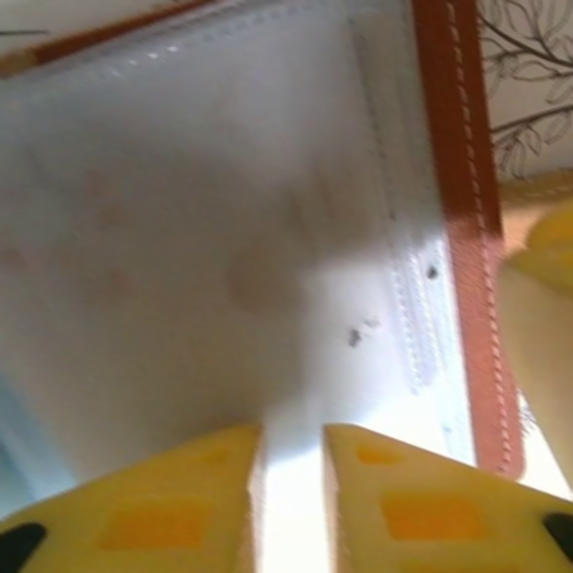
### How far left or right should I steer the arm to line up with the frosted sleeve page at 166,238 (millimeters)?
left by 17 millimeters

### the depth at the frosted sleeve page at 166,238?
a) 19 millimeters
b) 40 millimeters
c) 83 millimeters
c) 83 millimeters

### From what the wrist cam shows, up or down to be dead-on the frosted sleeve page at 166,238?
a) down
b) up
b) up

